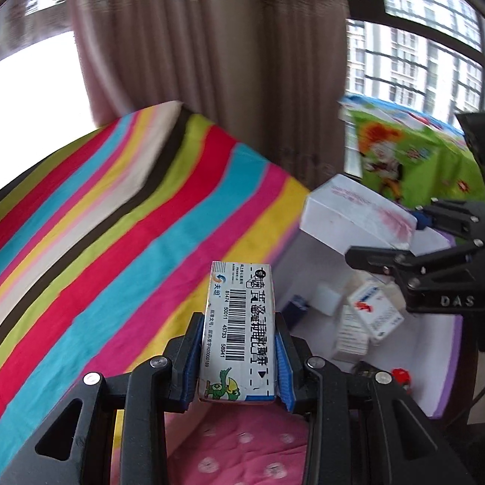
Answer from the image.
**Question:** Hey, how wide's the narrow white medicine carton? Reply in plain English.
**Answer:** To grasp the narrow white medicine carton, the gripper must open about 3.2cm.

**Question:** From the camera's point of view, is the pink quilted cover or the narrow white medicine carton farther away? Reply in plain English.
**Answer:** Comparing the pink quilted cover and the narrow white medicine carton, the more distant object is the pink quilted cover.

